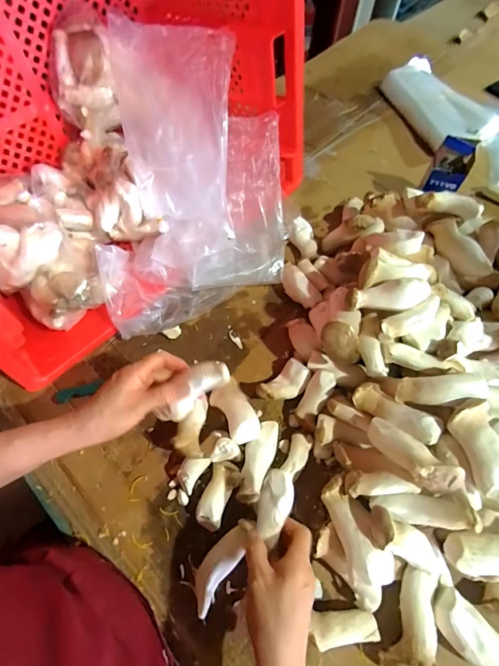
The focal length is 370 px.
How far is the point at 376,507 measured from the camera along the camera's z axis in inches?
15.95

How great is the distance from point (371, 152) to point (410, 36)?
1.923 feet

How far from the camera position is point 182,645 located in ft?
1.327

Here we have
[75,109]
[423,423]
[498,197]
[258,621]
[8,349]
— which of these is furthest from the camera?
[498,197]

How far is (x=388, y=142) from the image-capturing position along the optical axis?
858mm

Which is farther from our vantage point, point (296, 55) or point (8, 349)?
point (296, 55)

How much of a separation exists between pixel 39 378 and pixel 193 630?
14.79 inches

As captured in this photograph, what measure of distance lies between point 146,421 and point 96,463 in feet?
0.272

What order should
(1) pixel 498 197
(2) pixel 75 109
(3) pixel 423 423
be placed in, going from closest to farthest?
(3) pixel 423 423 → (2) pixel 75 109 → (1) pixel 498 197

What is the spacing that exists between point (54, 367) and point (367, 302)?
0.462 m

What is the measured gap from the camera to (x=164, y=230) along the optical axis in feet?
2.025

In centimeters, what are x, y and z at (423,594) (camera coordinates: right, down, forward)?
(18.8, 28.2, 40.0)

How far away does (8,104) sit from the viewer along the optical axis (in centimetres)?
59.4

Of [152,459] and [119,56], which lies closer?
[152,459]

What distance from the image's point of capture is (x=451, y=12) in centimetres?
120.0

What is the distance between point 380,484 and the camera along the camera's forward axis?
0.412 metres

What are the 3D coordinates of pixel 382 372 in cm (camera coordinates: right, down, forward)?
(17.3, 5.1, 48.1)

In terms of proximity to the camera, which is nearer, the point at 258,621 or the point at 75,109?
the point at 258,621

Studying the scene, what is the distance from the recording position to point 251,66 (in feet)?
2.017

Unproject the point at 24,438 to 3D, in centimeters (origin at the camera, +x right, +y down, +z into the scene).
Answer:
(-22.0, 10.3, 35.6)

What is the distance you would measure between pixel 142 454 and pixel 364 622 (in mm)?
326

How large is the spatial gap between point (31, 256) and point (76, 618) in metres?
0.427

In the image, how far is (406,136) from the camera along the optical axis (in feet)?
2.895
